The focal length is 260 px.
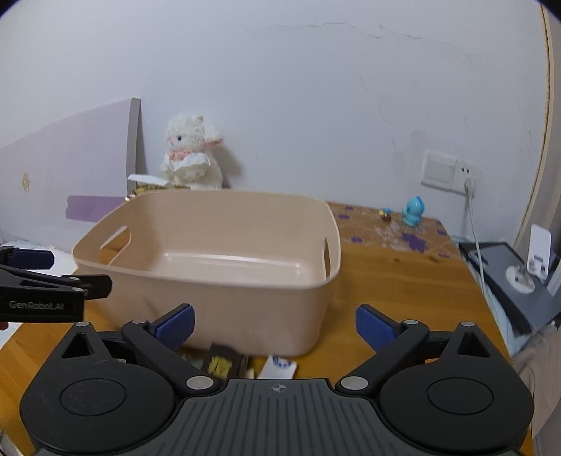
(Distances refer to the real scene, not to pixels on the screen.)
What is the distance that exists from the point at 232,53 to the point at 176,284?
0.588 m

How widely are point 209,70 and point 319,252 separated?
1.772 ft

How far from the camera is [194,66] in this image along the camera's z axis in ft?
1.763

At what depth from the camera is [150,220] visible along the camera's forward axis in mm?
392

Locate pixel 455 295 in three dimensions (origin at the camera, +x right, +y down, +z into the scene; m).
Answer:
(0.295, 0.081, 0.361)

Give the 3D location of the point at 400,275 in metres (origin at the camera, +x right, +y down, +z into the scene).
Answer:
(0.206, 0.048, 0.408)

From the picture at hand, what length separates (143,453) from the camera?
0.104ft

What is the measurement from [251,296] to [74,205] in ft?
2.940

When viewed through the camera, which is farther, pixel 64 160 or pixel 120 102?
pixel 64 160

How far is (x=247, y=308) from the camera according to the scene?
21.5cm

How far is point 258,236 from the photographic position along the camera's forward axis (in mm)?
406

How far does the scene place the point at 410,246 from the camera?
48.8 centimetres

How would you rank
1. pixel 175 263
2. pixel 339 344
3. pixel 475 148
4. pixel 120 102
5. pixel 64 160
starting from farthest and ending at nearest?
1. pixel 64 160
2. pixel 120 102
3. pixel 475 148
4. pixel 175 263
5. pixel 339 344

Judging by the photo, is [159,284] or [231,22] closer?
[159,284]

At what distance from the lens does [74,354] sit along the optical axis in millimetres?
63

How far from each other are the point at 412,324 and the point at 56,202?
114.8 cm

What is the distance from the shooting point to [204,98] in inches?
22.83

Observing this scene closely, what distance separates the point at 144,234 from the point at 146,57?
0.562 meters

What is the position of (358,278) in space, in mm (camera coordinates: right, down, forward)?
(127, 50, 400)

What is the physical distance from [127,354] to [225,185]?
2.178ft

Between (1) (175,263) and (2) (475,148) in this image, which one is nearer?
(1) (175,263)

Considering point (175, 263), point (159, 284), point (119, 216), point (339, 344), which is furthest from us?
point (175, 263)

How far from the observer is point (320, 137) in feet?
1.912
